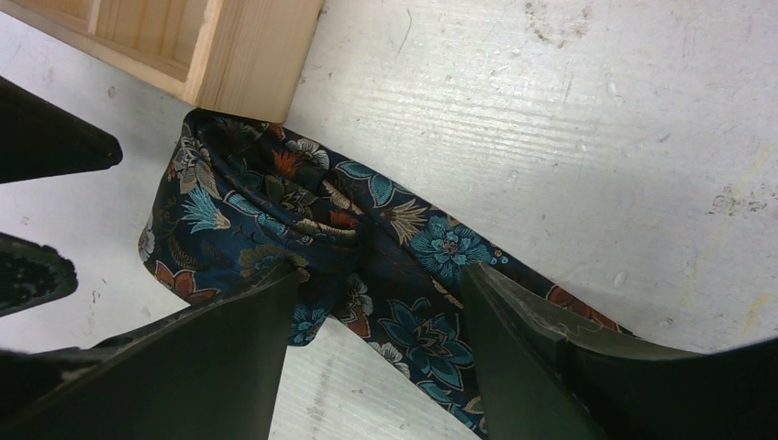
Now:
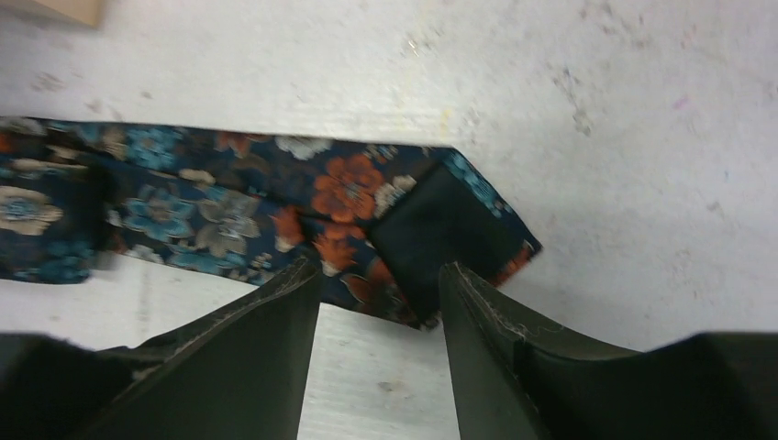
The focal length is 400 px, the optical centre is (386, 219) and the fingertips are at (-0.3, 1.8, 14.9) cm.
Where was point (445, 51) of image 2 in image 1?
[777, 219]
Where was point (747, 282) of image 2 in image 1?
out of view
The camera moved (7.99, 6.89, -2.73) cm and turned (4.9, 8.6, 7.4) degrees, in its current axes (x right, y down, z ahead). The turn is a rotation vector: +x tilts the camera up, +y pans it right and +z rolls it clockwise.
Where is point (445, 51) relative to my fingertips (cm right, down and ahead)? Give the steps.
Match in image 1: (777, 219)
Lens distortion: small
With the camera's turn undone = (777, 219) rotated by (-4.9, -8.6, -7.4) degrees = (673, 210)
Parallax in x = 673 - 445 = 228 px
Pixels from centre = 673 - 386 = 287 px
Depth = (focal length * move right - pixels from centre * move ahead) / parallax = (400 * 7.99 - 287 * (-2.73)) / 228 = (3196 - (-783.51)) / 228 = 3979.51 / 228 = 17.5 cm
Right of the camera = (x - centre x) * depth / focal length = (445 - 386) * 17.5 / 400 = 2.6 cm
Down from the camera = (y - centre y) * depth / focal length = (51 - 219) * 17.5 / 400 = -7.3 cm
From the fingertips = (right, down, depth) - fingertips = (2.6, -7.3, 17.5) - (-0.3, 1.8, 14.9) = (2.9, -9.1, 2.6) cm
If I closed now, would that point be between the fingertips? no
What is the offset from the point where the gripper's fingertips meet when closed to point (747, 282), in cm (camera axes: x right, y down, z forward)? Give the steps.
Match in image 1: out of view, so can't triangulate
Depth ~ 15.0 cm
Right of the camera ~ 13.8 cm
Down from the camera ~ 2.4 cm
From the fingertips = (right, down, depth) - fingertips = (13.8, 2.4, 15.0) - (-0.3, 1.8, 14.9) = (14.1, 0.6, 0.1) cm
If I closed now, would that point be between the fingertips? no
